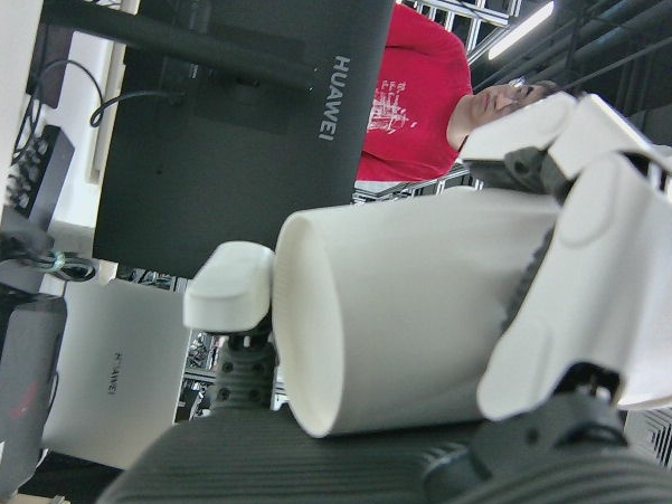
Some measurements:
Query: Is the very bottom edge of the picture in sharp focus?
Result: No, it's blurry
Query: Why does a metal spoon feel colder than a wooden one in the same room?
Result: Metal conducts heat away from your hand faster than wood does.
Query: what's the gap in depth from the point at <265, 495> to the point at <517, 301>
Report lengths in cm. Number only.
Result: 2.6
Query: Camera distance of the point at <21, 455>? Report lengths in cm. Number only.
Result: 71.7
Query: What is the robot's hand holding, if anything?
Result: It is holding a plain white cup.
Query: How far away does the point at <623, 378> sit from the point where this was shot? Report lengths in cm. Number only.
Result: 9.3
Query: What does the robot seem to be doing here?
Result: Grasping a paper cup
